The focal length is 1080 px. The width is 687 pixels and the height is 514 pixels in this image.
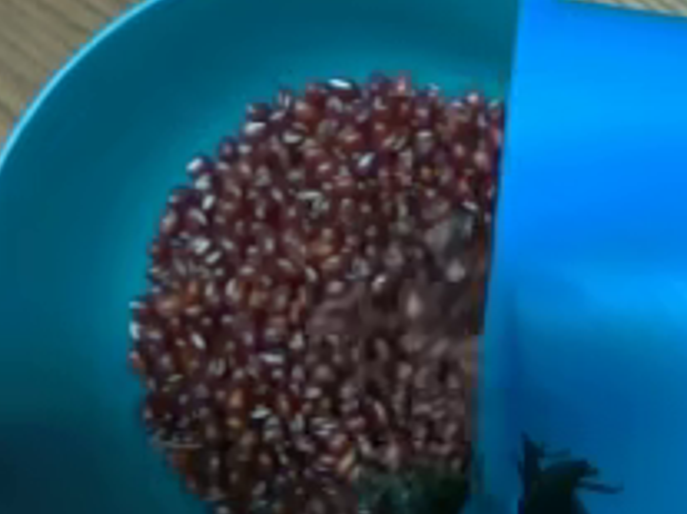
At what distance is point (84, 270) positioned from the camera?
28.8 centimetres

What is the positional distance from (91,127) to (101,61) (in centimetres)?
2.0

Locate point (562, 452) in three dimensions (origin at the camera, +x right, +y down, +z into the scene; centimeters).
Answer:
(2.2, 2.0, 11.0)

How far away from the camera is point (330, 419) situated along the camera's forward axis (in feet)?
0.94

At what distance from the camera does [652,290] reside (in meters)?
0.11

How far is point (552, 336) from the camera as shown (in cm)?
11.0

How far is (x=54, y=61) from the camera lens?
1.215ft

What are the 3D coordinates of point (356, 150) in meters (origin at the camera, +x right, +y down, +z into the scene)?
(0.004, -0.029, 0.289)

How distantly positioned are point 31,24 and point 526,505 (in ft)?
1.07

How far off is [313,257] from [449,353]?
44 mm

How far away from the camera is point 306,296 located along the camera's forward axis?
0.29 meters

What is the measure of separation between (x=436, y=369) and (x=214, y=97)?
0.301 ft

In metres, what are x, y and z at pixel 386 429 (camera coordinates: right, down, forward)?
(0.012, 0.043, 0.282)

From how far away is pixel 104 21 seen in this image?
1.208ft

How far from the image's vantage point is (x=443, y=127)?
0.28 meters

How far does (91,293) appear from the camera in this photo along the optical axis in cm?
29.1
